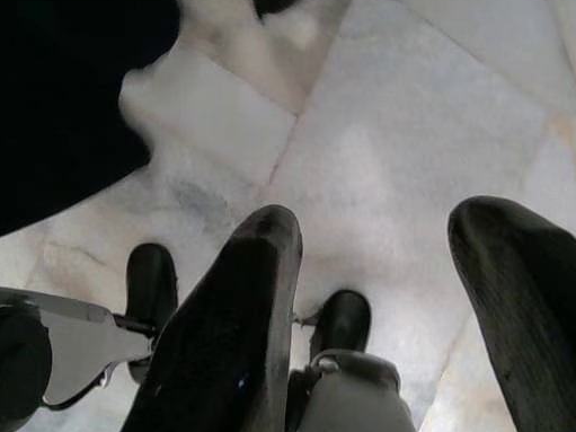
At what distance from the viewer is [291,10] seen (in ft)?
2.061

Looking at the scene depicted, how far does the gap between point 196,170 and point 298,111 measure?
0.166 m

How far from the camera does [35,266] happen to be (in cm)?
68.0

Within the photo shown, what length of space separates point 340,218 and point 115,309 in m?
0.349

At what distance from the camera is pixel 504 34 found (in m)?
0.595

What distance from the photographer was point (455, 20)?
603mm

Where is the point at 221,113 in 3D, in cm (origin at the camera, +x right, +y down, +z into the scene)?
(-9.3, -14.5, 64.3)

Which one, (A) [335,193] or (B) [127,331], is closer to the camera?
(B) [127,331]

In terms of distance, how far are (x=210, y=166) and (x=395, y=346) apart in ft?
1.174

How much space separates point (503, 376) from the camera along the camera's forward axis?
0.255 ft

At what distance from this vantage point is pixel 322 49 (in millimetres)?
625

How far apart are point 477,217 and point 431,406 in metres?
0.614

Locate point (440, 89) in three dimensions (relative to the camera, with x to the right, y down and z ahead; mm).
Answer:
(209, -173, 607)

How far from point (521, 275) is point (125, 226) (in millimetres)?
650

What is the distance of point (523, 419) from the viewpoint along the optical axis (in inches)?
2.80

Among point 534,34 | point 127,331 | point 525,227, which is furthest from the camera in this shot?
point 534,34

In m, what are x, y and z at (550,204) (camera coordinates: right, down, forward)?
(0.353, -0.015, 0.594)

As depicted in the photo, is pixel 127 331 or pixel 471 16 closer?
pixel 127 331

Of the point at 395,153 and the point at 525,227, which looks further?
the point at 395,153

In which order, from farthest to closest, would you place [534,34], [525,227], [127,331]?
[534,34] → [127,331] → [525,227]

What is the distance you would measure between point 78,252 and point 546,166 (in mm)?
665

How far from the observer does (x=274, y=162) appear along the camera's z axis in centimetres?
63.6

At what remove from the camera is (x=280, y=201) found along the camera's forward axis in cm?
63.6
